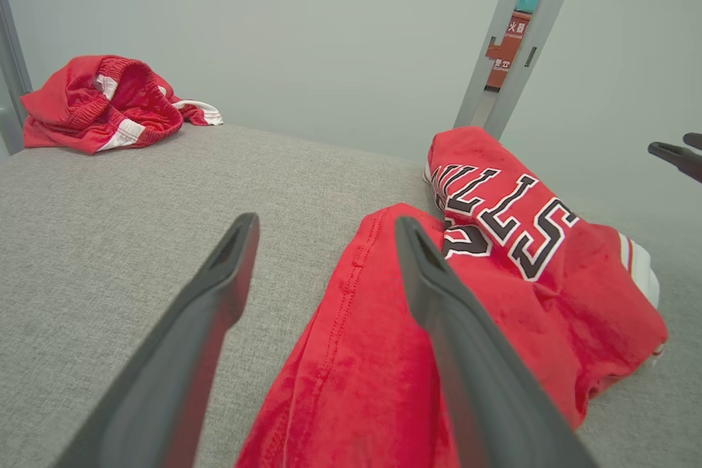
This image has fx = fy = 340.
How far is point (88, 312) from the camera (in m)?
0.20
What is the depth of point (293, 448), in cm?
15.1
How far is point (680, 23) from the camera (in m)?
0.53
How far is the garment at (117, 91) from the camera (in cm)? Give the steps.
Physical span ≈ 10.1 cm
Edges: (112, 56), (125, 147)
Span in the image = sqrt((125 - 112)^2 + (147 - 56)^2) = 92 px
Distance from the camera = focal length * physical span / span in the image = 340 * 10.1 / 92 = 37.3 cm
